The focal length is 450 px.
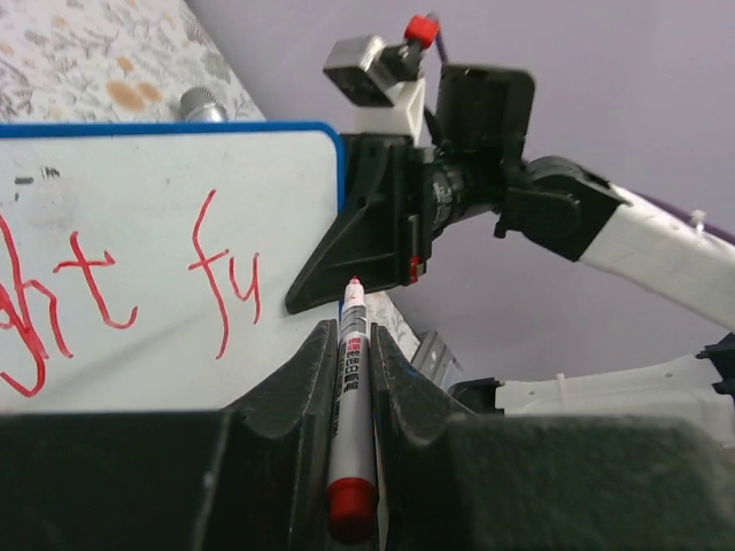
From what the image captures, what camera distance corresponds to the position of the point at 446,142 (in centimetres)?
33.8

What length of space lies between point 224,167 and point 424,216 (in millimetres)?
132

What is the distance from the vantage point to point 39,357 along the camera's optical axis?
0.659ft

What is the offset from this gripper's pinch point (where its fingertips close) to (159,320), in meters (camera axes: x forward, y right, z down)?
(0.084, -0.102, 0.003)

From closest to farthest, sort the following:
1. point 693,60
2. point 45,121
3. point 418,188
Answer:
point 418,188 → point 45,121 → point 693,60

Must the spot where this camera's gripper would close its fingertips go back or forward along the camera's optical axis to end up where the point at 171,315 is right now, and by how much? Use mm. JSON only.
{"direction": "forward", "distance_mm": 88}

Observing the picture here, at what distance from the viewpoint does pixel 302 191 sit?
0.272 metres

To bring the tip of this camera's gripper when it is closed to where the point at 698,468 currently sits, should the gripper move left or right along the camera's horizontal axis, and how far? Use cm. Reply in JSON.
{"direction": "right", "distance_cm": 2.6}

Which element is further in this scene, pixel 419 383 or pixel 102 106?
pixel 102 106

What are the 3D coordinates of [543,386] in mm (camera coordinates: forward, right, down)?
(449, 186, 107)

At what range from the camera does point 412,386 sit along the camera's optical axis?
0.091m

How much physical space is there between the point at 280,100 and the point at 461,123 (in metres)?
0.484

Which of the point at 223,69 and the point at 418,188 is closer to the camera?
the point at 418,188

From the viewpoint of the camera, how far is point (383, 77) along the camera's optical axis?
0.278 metres

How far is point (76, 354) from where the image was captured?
211mm

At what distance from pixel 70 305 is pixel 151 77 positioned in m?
0.426

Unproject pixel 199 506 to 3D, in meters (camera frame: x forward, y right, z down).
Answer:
(0.031, -0.011, 0.016)

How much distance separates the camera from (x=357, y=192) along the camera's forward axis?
28.9cm

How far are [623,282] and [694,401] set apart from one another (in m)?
0.312

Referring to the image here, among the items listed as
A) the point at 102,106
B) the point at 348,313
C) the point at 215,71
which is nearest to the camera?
the point at 348,313

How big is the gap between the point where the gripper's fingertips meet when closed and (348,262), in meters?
0.148

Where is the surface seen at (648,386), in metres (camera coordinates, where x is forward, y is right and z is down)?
(0.398, 0.259, 0.095)

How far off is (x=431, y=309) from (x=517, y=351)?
15.7cm

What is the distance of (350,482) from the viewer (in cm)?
8.3

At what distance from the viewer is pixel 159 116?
0.508 metres

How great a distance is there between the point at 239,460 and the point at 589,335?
0.753 meters

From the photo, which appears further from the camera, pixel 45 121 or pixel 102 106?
pixel 102 106
